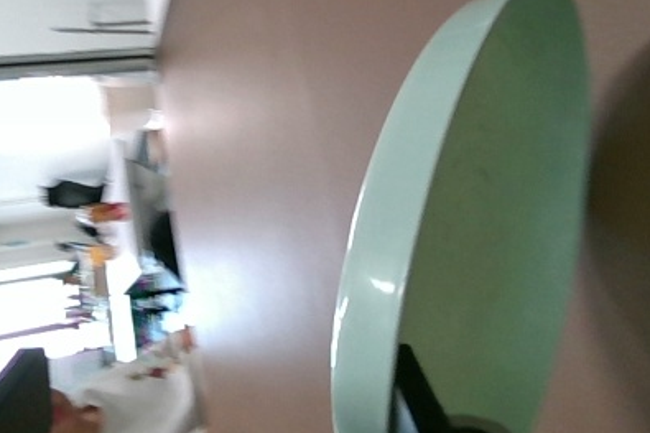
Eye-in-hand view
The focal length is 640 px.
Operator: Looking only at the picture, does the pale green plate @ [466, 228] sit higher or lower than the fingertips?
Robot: higher
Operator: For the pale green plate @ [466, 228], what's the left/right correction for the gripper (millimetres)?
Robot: right by 74mm
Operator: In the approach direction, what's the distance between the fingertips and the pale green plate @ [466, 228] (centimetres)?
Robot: 2.8cm
